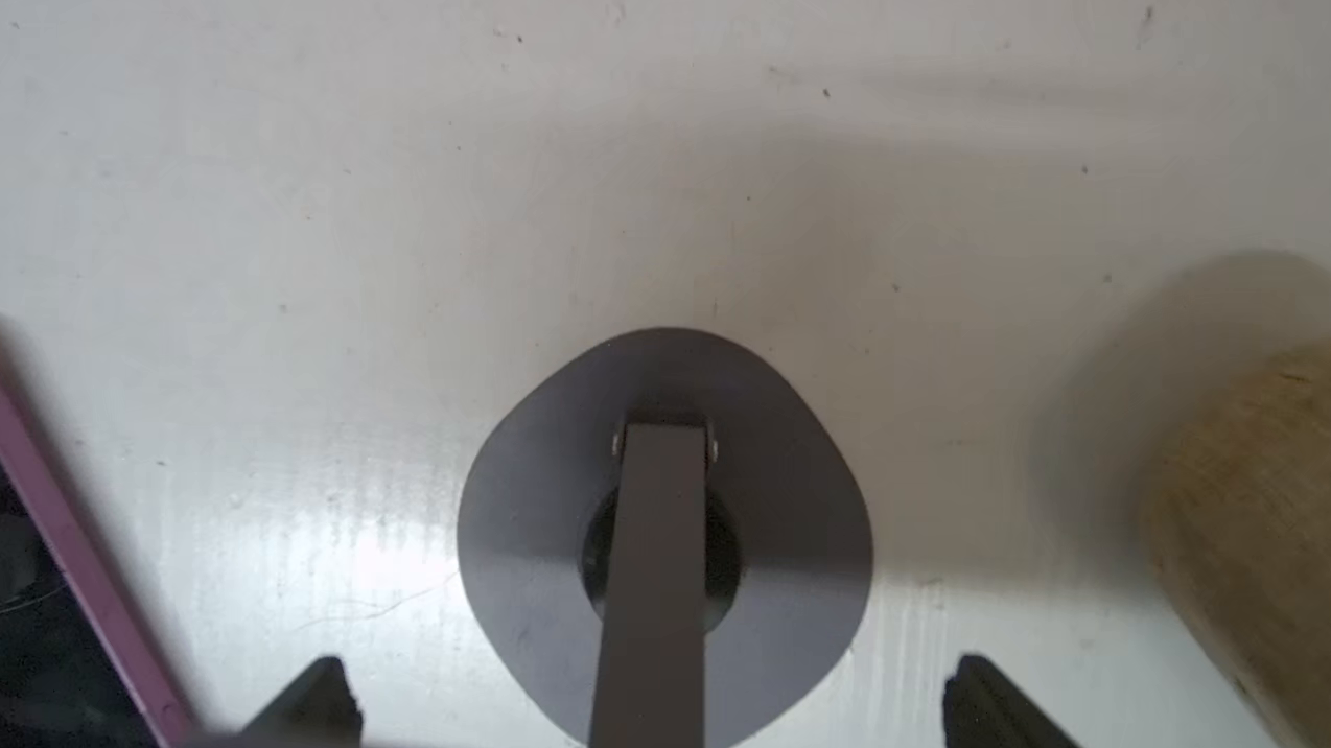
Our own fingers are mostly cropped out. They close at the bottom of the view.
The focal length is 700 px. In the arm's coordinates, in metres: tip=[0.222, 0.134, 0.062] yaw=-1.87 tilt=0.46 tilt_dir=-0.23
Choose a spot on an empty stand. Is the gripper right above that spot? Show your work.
Empty stand: pixel (545, 523)
Going straight down, the gripper lands at: (643, 704)
Offset right in the picture ≈ -0.022 m
Offset up in the picture ≈ 0.007 m
Picture right, in the arm's axes = (cos(yaw), sin(yaw)) = (cos(-1.87), sin(-1.87)) = (-0.295, -0.956)
Picture up, in the arm's axes = (-sin(yaw), cos(yaw)) = (0.956, -0.295)
Move = offset right × picture right + offset up × picture up = -0.022 × (-0.295, -0.956) + 0.007 × (0.956, -0.295) = (0.013, 0.019) m
Target = tip + move = (0.222, 0.134) + (0.013, 0.019) = (0.235, 0.153) m
Distance to move = √(0.013² + 0.019²) = 0.023 m
Lined up (within 0.02 m)? 0.023 ≥ 0.02, so no
